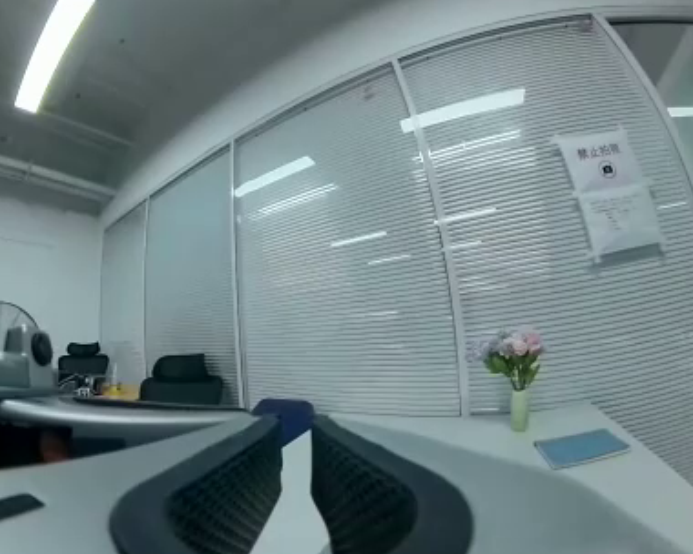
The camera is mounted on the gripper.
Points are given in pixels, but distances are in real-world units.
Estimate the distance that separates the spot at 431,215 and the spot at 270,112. roughly 3.8 ft
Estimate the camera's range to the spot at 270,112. It's roughly 4.9 ft from the lens.
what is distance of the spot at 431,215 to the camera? Close to 3.6 ft.
